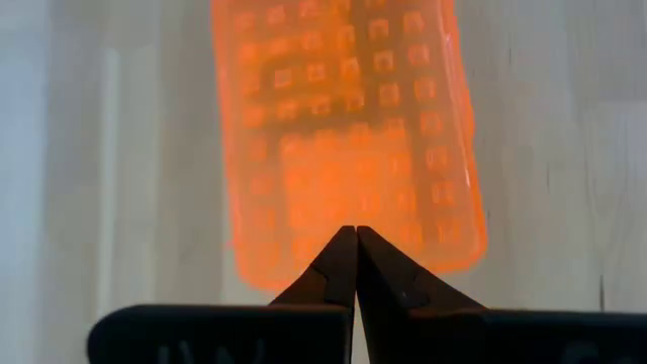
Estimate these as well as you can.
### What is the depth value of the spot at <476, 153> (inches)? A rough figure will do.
8

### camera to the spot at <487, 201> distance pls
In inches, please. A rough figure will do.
8

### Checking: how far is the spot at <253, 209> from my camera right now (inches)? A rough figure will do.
9

